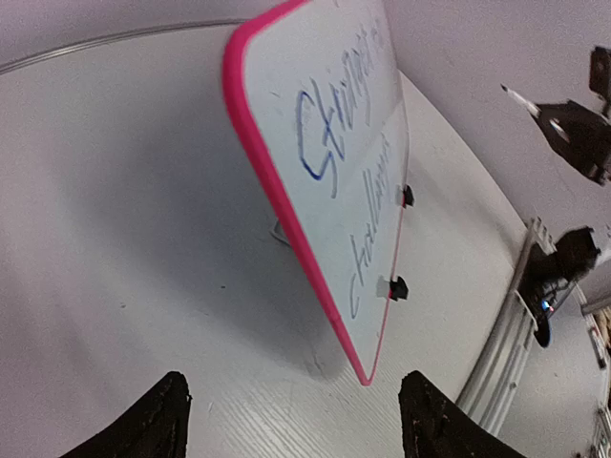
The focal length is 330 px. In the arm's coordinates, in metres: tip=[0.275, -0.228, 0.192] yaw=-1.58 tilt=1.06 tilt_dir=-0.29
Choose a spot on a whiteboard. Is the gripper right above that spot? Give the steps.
Whiteboard: pixel (312, 88)
Going straight down, the gripper lands at: (196, 391)
Gap right in the picture ~ -0.005 m, after correcting for the viewing angle (in raw pixels, the point is right of the landing spot)
Gap up in the picture ~ 0.117 m
Picture right, in the arm's axes = (cos(yaw), sin(yaw)) = (cos(-1.58), sin(-1.58)) = (-0.009, -1.000)
Picture up, in the arm's axes = (-sin(yaw), cos(yaw)) = (1.000, -0.009)
Move = gap right * picture right + gap up * picture up = -0.005 * (-0.009, -1.000) + 0.117 * (1.000, -0.009) = (0.117, 0.004) m
Target = tip + move = (0.275, -0.228) + (0.117, 0.004) = (0.392, -0.224) m
Distance to move = sqrt(0.117**2 + 0.004**2) = 0.117 m
Lined up (within 0.02 m)? 0.117 >= 0.02, so no
